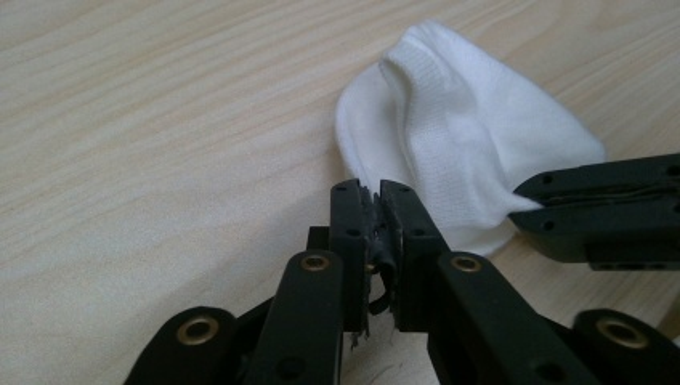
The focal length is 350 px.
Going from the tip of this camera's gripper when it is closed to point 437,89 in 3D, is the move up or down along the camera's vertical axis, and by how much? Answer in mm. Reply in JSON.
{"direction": "up", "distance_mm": 38}

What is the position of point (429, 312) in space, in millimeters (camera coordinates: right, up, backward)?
(18, -24, -71)

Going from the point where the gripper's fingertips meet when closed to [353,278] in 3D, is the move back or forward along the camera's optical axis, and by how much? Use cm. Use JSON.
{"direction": "back", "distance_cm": 4.2}

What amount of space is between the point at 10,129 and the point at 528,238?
0.168 m

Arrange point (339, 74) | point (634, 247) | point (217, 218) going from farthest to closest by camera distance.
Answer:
point (339, 74) > point (217, 218) > point (634, 247)

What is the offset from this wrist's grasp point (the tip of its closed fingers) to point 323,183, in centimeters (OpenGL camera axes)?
(-1.6, 1.1, -1.1)

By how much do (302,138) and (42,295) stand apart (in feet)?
0.303

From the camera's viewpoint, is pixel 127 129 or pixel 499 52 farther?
pixel 499 52

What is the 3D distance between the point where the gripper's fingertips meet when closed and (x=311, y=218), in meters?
0.020

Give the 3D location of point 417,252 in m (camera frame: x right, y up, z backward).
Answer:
(0.016, -0.012, -0.071)

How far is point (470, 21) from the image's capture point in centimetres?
17.1

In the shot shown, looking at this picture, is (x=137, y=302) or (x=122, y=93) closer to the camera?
(x=137, y=302)

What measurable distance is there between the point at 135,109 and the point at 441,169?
109mm

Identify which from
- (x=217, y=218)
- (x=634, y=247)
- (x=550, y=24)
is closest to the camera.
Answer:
(x=634, y=247)

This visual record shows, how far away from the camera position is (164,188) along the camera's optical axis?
0.116 meters

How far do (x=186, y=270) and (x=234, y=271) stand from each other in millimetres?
14

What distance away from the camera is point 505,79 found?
0.425ft

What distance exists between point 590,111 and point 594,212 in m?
0.091

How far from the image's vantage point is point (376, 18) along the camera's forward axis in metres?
0.162

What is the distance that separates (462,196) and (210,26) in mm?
124

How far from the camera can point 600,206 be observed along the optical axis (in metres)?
0.089

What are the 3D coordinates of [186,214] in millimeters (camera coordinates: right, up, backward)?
(-50, -7, -114)

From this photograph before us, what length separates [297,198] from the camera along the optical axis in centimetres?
12.1

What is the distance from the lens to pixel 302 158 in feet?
0.419

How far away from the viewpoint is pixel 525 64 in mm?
164

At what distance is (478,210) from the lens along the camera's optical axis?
0.097 meters

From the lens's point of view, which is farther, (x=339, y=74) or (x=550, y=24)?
(x=550, y=24)
